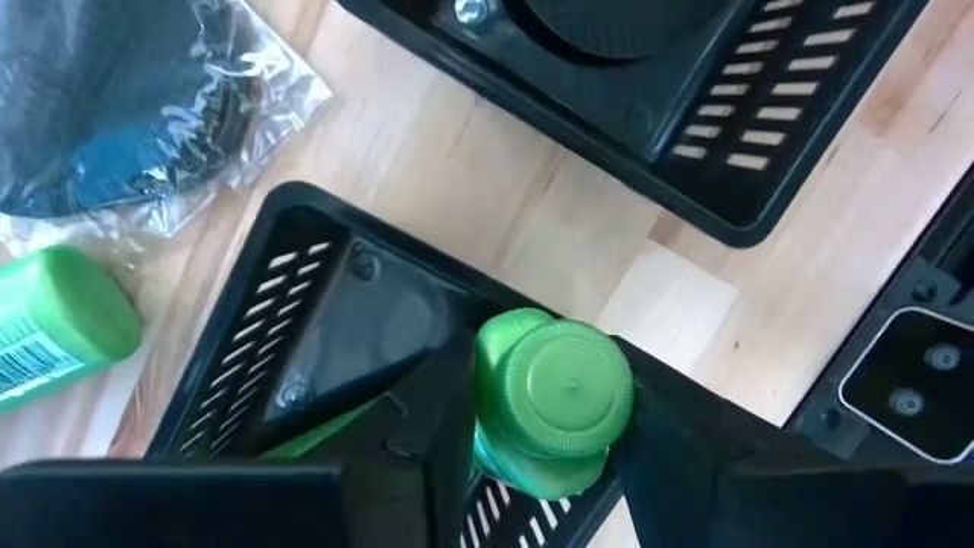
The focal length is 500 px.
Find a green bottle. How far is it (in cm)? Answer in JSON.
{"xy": [69, 318], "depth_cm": 13.5}
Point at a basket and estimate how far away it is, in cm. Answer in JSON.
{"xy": [719, 121], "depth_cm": 14.4}
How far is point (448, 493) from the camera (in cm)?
7.5
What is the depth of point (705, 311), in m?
0.184
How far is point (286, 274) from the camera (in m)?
0.132
